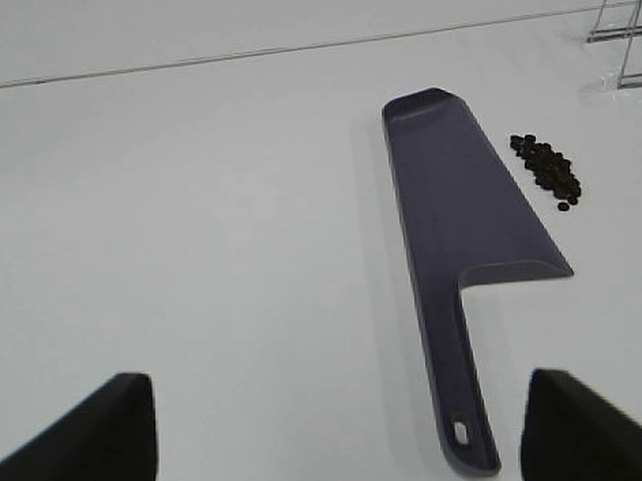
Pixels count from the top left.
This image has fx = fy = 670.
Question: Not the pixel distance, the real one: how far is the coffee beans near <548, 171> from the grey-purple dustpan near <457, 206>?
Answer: roughly 9.1 cm

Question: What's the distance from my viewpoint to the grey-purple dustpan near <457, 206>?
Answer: roughly 53.5 cm

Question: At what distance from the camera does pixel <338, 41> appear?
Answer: roughly 71.0 cm

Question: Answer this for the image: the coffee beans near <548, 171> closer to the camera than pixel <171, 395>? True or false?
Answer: false

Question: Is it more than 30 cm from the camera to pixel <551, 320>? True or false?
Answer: true

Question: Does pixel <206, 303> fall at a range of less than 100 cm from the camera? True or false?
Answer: true

